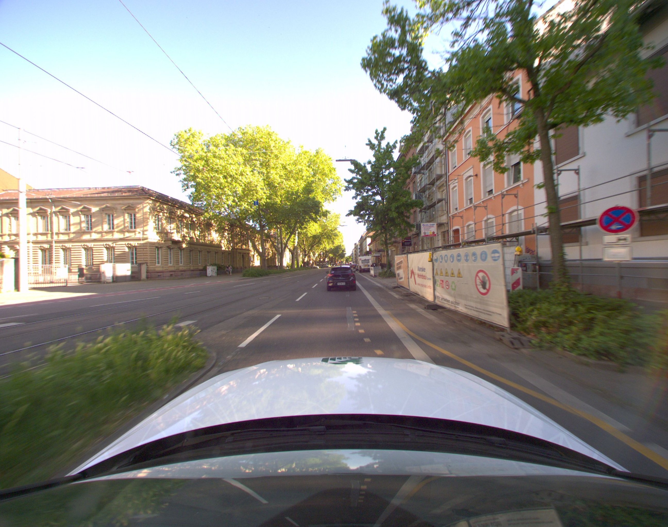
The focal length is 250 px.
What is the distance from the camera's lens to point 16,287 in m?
18.4

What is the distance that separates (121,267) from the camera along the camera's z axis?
27.1 m

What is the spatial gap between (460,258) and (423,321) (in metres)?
1.97

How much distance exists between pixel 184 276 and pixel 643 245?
4320 cm

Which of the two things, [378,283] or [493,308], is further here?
[378,283]

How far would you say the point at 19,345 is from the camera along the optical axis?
5.25m

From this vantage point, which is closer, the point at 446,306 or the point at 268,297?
the point at 446,306

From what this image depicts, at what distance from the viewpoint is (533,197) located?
11.5 meters

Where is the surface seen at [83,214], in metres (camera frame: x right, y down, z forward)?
(-31.16, -5.77, 30.55)

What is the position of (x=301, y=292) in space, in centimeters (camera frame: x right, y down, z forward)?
(-208, 169, 1396)

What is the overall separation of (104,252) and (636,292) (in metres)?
44.0

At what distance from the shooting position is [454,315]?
7.26 m

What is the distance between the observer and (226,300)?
1156cm

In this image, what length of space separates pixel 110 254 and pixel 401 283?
36.5 metres

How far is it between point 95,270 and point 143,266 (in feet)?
21.1

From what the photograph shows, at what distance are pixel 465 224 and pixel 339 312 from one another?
562 inches

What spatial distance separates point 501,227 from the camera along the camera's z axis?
13.9 m

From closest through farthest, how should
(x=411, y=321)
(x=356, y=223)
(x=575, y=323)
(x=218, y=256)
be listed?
(x=575, y=323) → (x=411, y=321) → (x=356, y=223) → (x=218, y=256)

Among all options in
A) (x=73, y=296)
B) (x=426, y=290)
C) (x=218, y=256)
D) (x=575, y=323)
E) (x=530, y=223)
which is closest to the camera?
(x=575, y=323)

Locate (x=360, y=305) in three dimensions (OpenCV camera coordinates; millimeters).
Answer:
(801, 1585, 9206)

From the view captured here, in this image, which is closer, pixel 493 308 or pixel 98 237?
pixel 493 308

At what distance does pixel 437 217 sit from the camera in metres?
23.4

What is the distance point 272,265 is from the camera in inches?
2801
